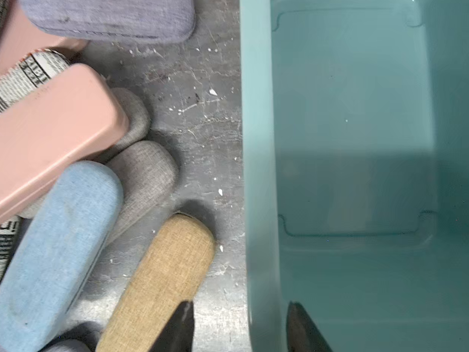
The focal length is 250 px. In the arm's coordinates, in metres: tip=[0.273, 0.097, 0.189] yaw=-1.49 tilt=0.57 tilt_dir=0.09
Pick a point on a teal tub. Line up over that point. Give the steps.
Teal tub: pixel (431, 60)
Going straight down, the gripper lands at: (244, 313)
Gap right in the image: about 0.198 m
Gap up in the image: about 0.180 m
Image right, in the arm's axes = (cos(yaw), sin(yaw)) = (cos(-1.49), sin(-1.49)) = (0.081, -0.997)
Image up, in the arm's axes = (-sin(yaw), cos(yaw)) = (0.997, 0.081)
Move = gap right * image right + gap up * image up = 0.198 * (0.081, -0.997) + 0.180 * (0.997, 0.081) = (0.195, -0.183) m
New position = tip + move = (0.273, 0.097) + (0.195, -0.183) = (0.468, -0.086) m
Length of the move = sqrt(0.195^2 + (-0.183)^2) = 0.267 m
Lined up already (within 0.02 m)? 0.267 >= 0.02, so no
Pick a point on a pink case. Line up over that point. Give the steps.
Pink case: pixel (4, 165)
Going straight down, the gripper lands at: (244, 313)
Gap right in the image: about -0.203 m
Gap up in the image: about 0.066 m
Image right, in the arm's axes = (cos(yaw), sin(yaw)) = (cos(-1.49), sin(-1.49)) = (0.081, -0.997)
Image up, in the arm's axes = (-sin(yaw), cos(yaw)) = (0.997, 0.081)
Move = gap right * image right + gap up * image up = -0.203 * (0.081, -0.997) + 0.066 * (0.997, 0.081) = (0.049, 0.208) m
New position = tip + move = (0.273, 0.097) + (0.049, 0.208) = (0.322, 0.305) m
Length of the move = sqrt(0.049^2 + 0.208^2) = 0.214 m
Lined up already (within 0.02 m)? 0.214 >= 0.02, so no
